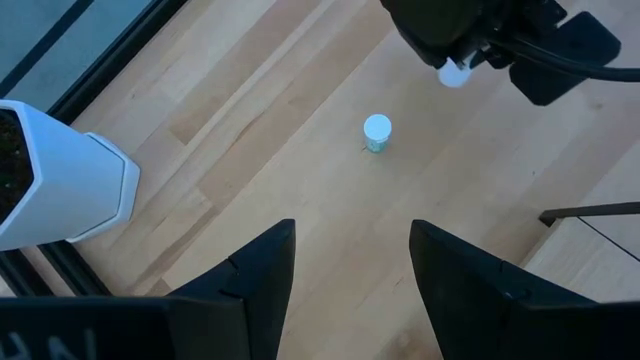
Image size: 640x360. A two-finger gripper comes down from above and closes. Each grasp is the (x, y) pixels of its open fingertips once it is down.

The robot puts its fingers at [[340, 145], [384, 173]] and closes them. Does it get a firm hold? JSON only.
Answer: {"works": false, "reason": "slips"}

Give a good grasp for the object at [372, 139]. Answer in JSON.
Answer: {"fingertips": [[354, 134], [399, 138]]}

